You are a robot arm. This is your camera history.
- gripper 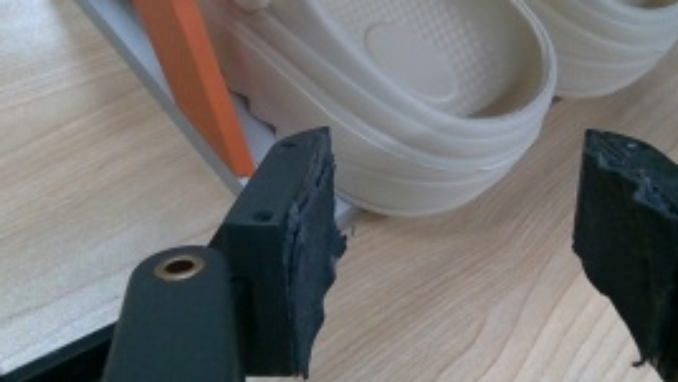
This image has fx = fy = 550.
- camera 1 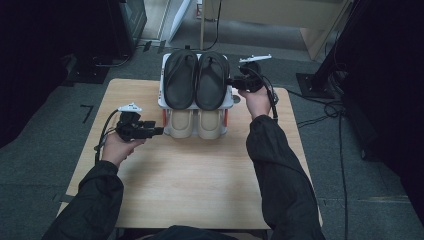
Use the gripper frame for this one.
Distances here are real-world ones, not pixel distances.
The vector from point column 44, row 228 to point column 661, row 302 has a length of 177 mm.
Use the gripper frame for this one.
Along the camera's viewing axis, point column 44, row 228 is 185 mm out.
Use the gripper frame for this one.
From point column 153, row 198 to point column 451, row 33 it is 120 mm.
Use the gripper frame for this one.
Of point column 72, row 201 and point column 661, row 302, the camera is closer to point column 661, row 302.
